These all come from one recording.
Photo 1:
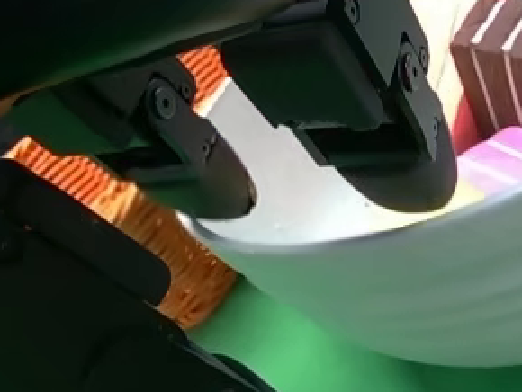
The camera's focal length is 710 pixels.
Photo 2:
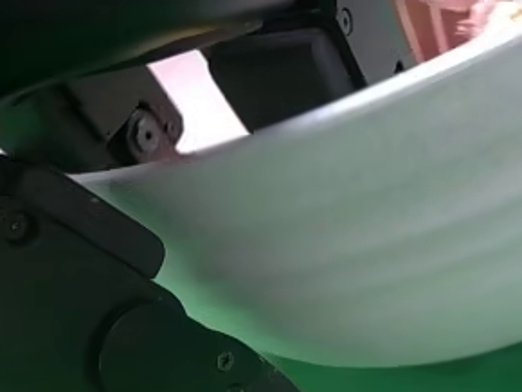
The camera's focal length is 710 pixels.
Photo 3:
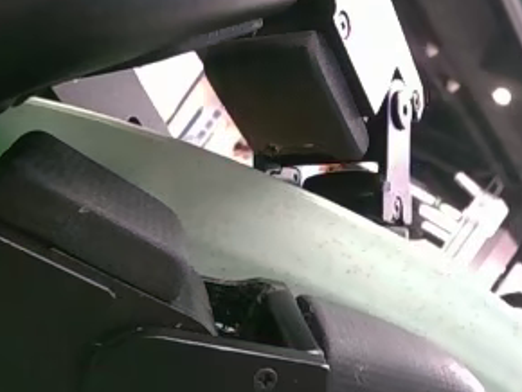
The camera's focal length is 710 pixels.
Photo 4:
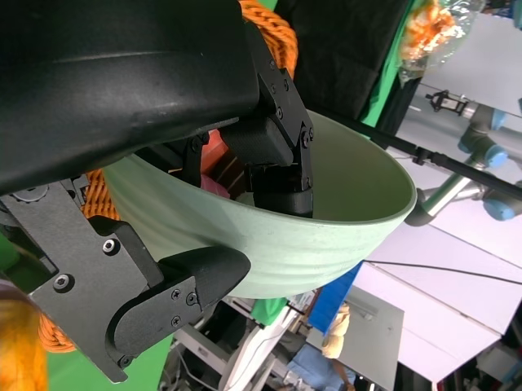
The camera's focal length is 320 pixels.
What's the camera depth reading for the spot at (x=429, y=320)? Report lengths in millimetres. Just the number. 1948
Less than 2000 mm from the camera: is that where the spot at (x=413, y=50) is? Yes
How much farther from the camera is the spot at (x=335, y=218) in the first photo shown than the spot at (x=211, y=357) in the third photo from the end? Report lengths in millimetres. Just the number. 185
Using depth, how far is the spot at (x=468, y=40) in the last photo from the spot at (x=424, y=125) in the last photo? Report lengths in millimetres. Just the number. 417
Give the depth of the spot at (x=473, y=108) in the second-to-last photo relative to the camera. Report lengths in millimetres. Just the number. 5468
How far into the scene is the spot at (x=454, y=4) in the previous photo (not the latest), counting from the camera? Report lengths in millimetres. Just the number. 4681
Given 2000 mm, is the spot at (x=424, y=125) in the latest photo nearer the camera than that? Yes
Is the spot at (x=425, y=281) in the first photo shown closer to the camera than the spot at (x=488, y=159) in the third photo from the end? No
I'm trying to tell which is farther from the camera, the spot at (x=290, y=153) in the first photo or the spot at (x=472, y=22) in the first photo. spot at (x=290, y=153) in the first photo
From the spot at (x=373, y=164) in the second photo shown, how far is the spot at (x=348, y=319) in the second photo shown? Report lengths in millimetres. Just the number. 41
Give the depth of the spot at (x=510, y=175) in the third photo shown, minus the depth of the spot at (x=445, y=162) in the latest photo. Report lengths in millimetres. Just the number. 5060
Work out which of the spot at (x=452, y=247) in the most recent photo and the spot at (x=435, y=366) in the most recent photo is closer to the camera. spot at (x=452, y=247) in the most recent photo
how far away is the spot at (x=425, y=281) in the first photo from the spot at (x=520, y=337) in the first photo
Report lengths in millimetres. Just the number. 31
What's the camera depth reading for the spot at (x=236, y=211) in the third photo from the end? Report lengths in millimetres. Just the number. 101
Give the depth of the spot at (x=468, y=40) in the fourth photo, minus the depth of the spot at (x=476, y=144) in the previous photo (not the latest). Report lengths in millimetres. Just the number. -4247
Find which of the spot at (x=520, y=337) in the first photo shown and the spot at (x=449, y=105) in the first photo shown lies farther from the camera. spot at (x=449, y=105) in the first photo shown
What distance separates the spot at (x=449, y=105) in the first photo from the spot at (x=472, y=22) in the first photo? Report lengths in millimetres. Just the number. 32
